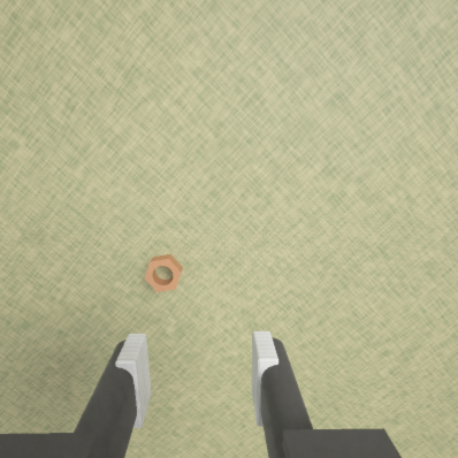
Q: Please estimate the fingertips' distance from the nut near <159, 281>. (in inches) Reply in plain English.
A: Distance from the claw tips to the nut near <159, 281> is estimated at 7.5 in.
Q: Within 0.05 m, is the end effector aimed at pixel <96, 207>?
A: No.
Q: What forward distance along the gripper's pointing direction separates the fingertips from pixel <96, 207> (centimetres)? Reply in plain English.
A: The approach-axis offset between the TCP and pixel <96, 207> is 18.9 cm.
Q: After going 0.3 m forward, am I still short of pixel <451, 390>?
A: No.
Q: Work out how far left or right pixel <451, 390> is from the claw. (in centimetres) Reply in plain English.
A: Lining my fingers up with pixel <451, 390> takes a sideways move of 22.1 cm to the right.
